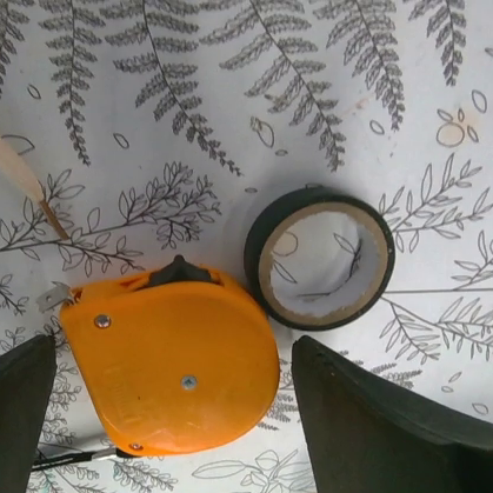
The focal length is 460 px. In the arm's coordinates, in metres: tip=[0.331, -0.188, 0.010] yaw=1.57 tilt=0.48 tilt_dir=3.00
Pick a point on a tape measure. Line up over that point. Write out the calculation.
Tape measure: pixel (173, 346)
Going straight down, the gripper lands at: (171, 345)
Gap right in the image ≈ -0.001 m
Gap up in the image ≈ 0.011 m
Image right, in the arm's axes = (cos(yaw), sin(yaw)) = (cos(1.57), sin(1.57)) = (0.001, 1.000)
Image up, in the arm's axes = (-sin(yaw), cos(yaw)) = (-1.000, 0.001)
Move = gap right × image right + gap up × image up = -0.001 × (0.001, 1.000) + 0.011 × (-1.000, 0.001) = (-0.011, -0.001) m
New position = tip + move = (0.331, -0.188) + (-0.011, -0.001) = (0.320, -0.189) m
Length of the move = √((-0.011)² + (-0.001)²) = 0.011 m
Already lined up (within 0.02 m)? 0.011 < 0.02, so yes
